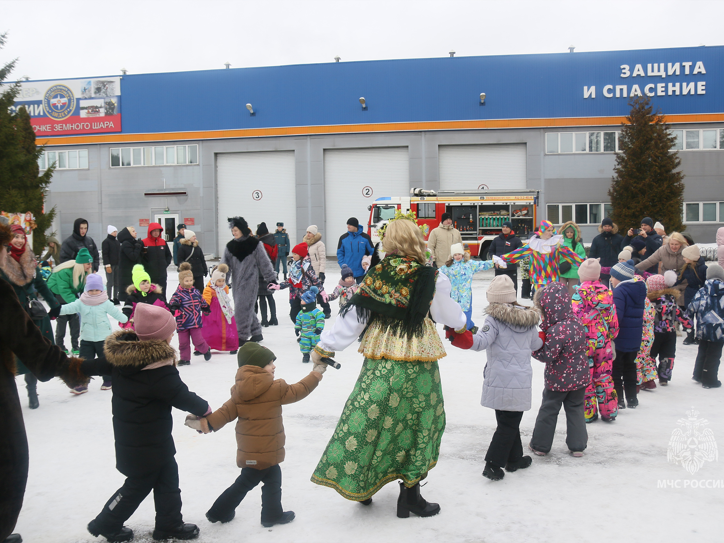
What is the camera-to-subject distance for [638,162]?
24.8m

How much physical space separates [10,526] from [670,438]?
4.60 metres

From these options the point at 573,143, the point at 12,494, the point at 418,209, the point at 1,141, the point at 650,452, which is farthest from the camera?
the point at 573,143

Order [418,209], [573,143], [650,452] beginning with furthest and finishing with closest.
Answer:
[573,143] > [418,209] > [650,452]

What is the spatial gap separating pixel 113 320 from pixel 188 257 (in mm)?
1766

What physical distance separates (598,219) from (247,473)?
26.6 m

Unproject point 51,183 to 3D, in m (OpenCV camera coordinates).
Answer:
(-15.14, -4.30, 28.95)

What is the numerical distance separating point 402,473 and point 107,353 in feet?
5.83

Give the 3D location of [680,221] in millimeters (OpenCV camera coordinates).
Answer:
(13477, -2137, 24790)

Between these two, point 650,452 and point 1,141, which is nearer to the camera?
point 650,452

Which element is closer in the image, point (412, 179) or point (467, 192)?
point (467, 192)

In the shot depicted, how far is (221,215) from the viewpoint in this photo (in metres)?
29.1

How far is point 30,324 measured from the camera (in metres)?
2.96

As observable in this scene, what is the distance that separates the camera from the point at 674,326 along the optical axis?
20.9 ft

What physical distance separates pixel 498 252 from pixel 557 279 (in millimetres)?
2476

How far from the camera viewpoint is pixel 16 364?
9.82 feet

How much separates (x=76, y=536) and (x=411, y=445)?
1.92 meters

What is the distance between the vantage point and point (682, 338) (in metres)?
9.06

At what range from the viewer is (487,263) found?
7933mm

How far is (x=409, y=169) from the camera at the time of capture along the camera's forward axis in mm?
27600

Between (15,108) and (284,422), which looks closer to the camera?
(284,422)

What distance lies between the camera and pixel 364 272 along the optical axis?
31.6 ft

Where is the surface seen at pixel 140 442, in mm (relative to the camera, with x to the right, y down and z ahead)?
(-1145, 885, 3061)
